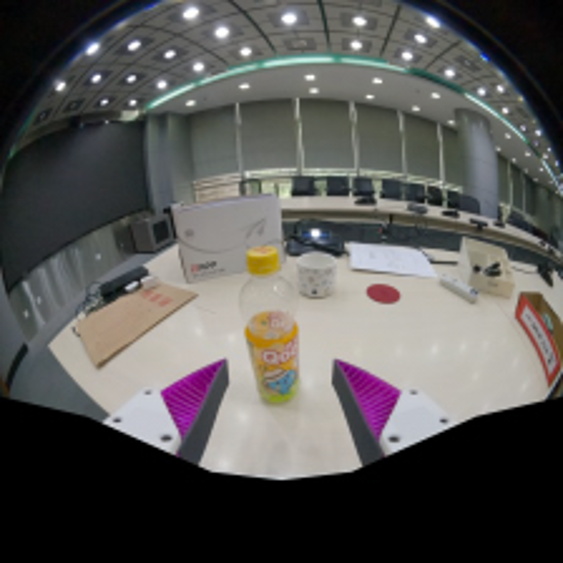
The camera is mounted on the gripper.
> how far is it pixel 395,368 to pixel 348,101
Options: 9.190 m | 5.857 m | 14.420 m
5.857 m
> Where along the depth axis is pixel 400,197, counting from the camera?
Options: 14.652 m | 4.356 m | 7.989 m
4.356 m
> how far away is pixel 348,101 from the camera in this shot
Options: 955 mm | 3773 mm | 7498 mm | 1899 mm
3773 mm
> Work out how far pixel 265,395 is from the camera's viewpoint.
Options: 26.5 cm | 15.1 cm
26.5 cm
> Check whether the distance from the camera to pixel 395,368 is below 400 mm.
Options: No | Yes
Yes
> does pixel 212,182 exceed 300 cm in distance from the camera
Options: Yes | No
Yes
